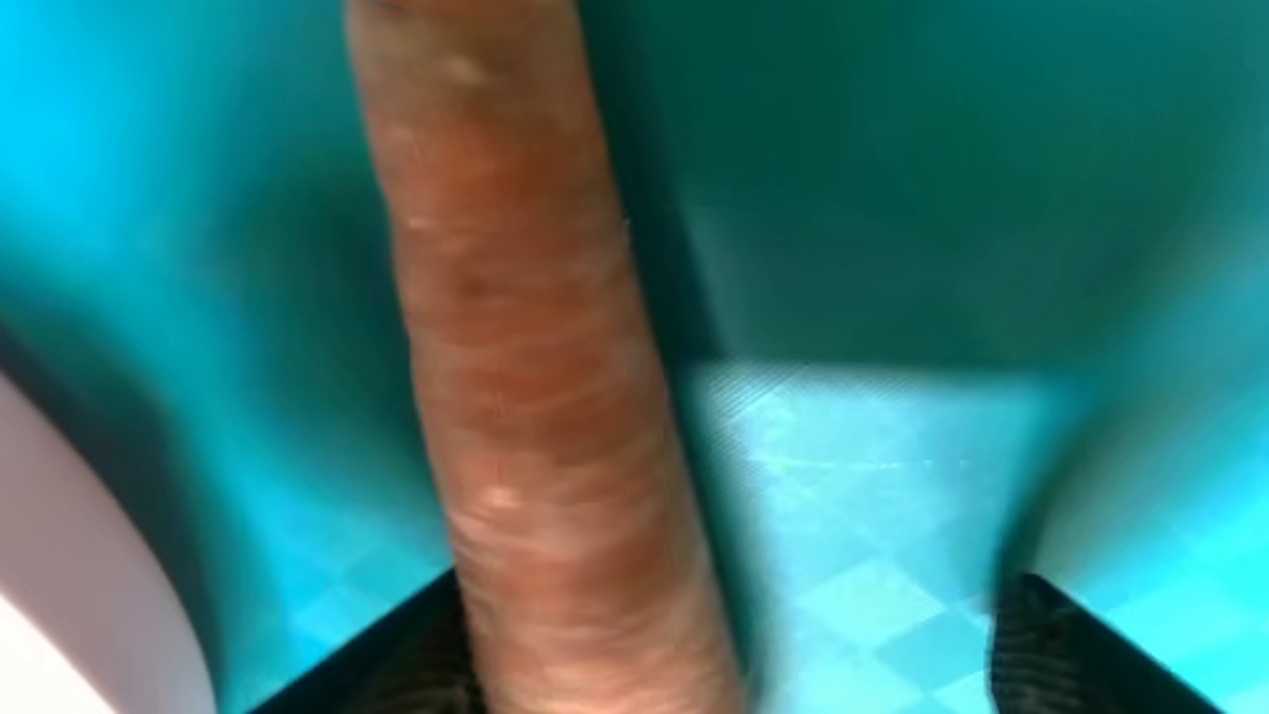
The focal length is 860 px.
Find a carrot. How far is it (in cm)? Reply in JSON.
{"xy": [609, 675], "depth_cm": 7.4}
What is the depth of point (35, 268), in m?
0.08
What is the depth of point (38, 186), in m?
0.07
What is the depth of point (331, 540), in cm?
9.5
